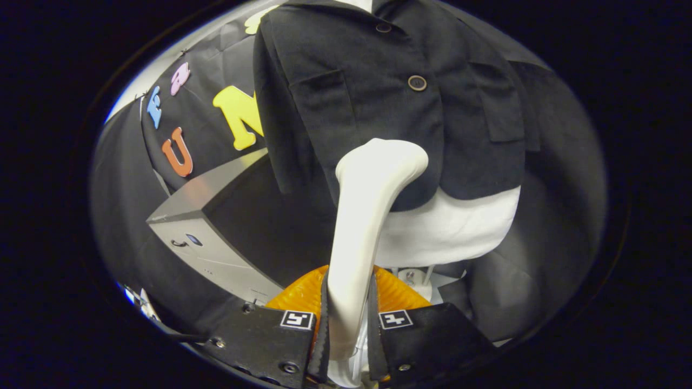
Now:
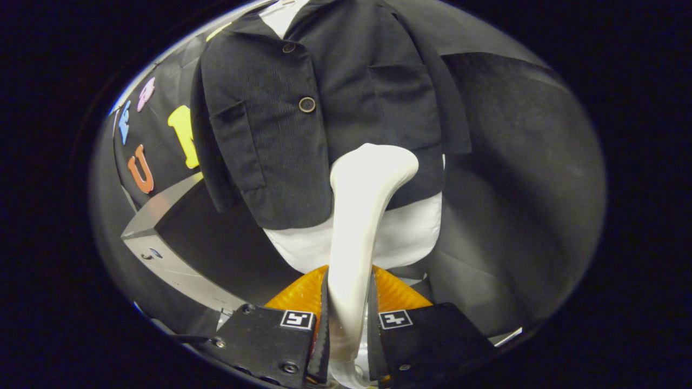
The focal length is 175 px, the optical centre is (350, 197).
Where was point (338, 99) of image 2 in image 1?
[445, 84]
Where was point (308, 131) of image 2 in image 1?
[418, 109]
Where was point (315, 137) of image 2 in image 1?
[428, 116]
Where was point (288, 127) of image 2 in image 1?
[397, 102]
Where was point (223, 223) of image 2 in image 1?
[284, 205]
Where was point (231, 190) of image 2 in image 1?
[301, 169]
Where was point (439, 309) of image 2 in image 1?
on the gripper
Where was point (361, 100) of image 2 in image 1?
[466, 89]
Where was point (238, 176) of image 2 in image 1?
[325, 151]
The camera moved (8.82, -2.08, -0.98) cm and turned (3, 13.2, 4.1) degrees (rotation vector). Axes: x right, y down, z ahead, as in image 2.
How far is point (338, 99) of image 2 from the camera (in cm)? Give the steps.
In image 1: (445, 84)
Lens distortion: too large to triangulate
Depth by eye ~ 19.1 cm
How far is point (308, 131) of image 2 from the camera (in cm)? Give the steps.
In image 1: (418, 109)
Lens distortion: too large to triangulate
Depth by eye ~ 20.8 cm
